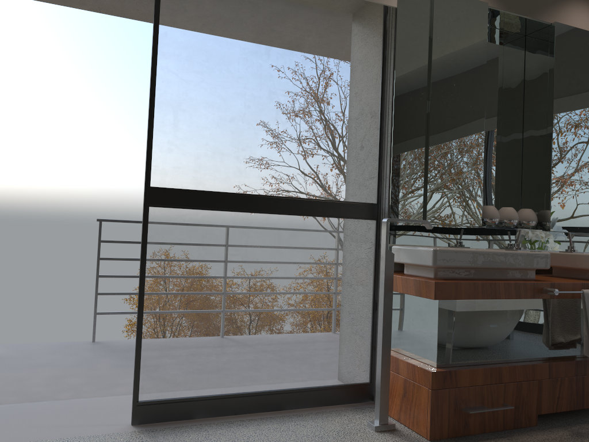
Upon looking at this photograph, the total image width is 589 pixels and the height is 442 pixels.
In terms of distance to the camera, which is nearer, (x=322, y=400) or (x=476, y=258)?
(x=476, y=258)

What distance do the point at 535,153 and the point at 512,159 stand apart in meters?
0.14

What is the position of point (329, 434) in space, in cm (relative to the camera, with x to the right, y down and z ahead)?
(16, 98, 229)

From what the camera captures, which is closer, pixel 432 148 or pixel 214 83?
pixel 432 148

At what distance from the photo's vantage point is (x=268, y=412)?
254 centimetres

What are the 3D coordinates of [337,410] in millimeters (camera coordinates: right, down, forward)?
(223, 998, 2614)

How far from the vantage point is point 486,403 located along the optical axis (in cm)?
239

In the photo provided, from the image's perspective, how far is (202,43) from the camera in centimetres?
496

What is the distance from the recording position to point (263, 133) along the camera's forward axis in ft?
16.2

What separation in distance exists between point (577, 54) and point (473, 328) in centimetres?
205

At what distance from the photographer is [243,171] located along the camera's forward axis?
15.9 feet

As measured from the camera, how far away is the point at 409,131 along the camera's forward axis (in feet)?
9.22

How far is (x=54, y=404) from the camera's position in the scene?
2524mm

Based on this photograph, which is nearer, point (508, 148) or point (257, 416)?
point (257, 416)

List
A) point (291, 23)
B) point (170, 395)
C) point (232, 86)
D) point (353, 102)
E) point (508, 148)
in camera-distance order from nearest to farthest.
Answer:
point (508, 148) → point (232, 86) → point (170, 395) → point (353, 102) → point (291, 23)

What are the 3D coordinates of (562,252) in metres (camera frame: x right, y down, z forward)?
(1.55, 0.21, 2.96)

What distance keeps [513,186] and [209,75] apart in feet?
9.95

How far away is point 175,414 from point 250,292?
5.67 m

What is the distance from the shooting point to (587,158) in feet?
10.9

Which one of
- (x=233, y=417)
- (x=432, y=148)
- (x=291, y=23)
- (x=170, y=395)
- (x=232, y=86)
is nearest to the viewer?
(x=233, y=417)

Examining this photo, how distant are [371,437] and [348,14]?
22.8 ft

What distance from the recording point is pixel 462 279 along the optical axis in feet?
8.09

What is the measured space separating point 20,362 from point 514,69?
12.3 feet
